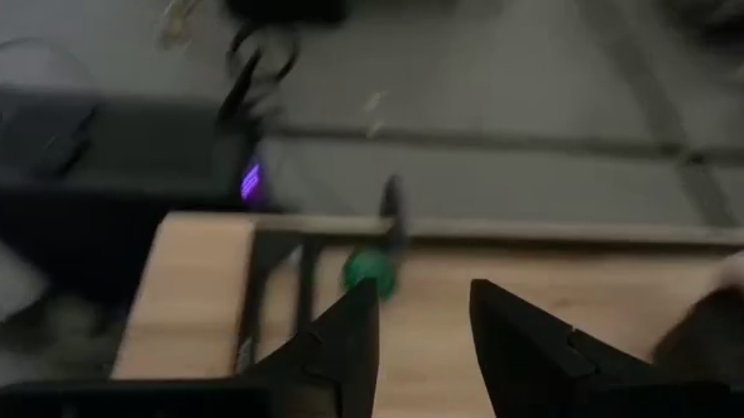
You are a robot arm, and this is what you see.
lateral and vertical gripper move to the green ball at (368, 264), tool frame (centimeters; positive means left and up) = [3.4, -12.5]
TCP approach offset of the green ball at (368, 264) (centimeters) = 29.6
